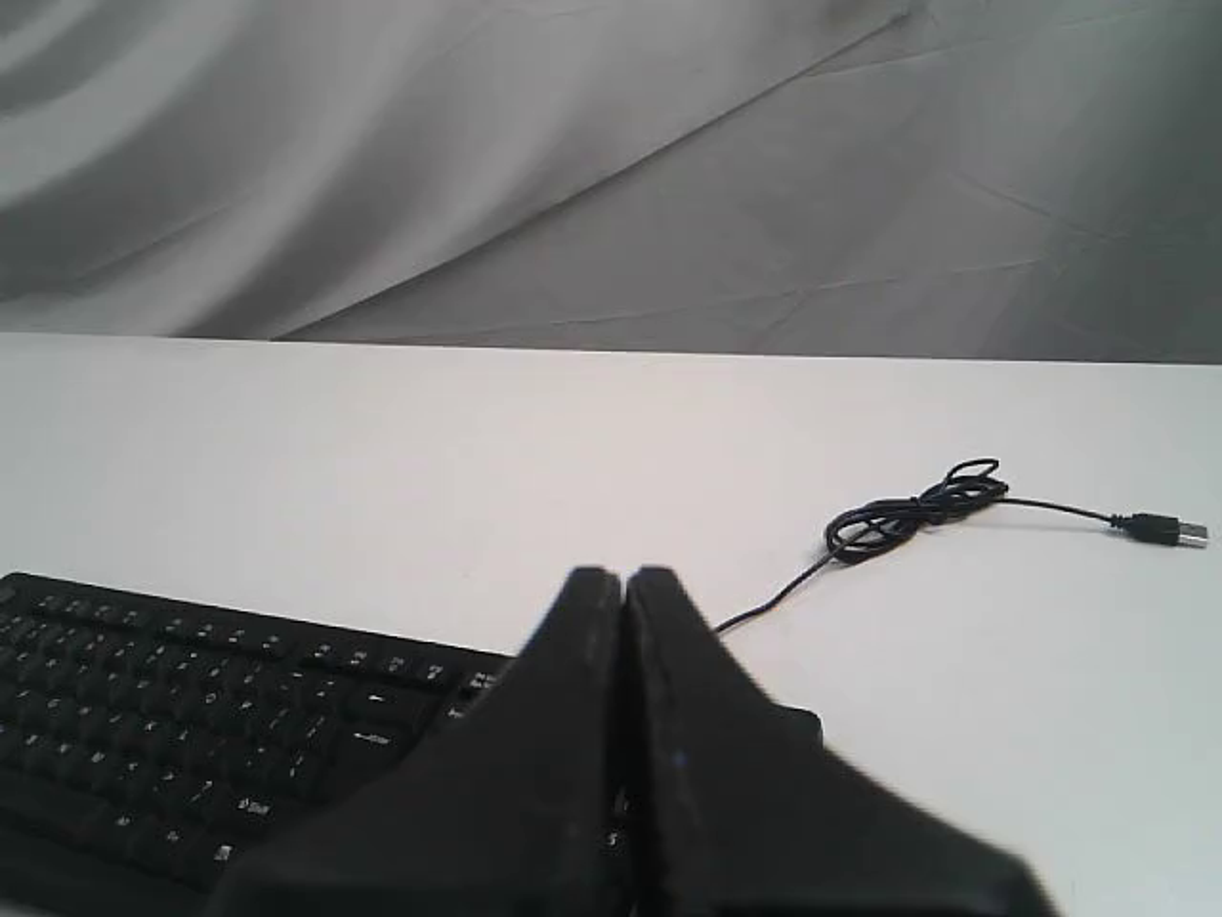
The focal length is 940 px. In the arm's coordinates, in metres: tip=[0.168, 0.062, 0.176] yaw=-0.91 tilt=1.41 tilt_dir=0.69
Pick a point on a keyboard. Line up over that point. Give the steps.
Keyboard: pixel (172, 709)
Where the gripper would land: below the image
Error right in the image ≈ -0.202 m
Error up in the image ≈ 0.191 m
Image right, in the arm's axes = (cos(yaw), sin(yaw)) = (cos(-0.91), sin(-0.91)) = (0.614, -0.790)
Image up, in the arm's axes = (-sin(yaw), cos(yaw)) = (0.790, 0.614)
Move = error right * image right + error up * image up = -0.202 * (0.614, -0.790) + 0.191 * (0.790, 0.614) = (0.027, 0.277) m
New position = tip + move = (0.168, 0.062) + (0.027, 0.277) = (0.195, 0.339) m
Distance to move = sqrt(0.027^2 + 0.277^2) = 0.278 m
Lined up already (within 0.02 m)? 0.278 >= 0.02, so no
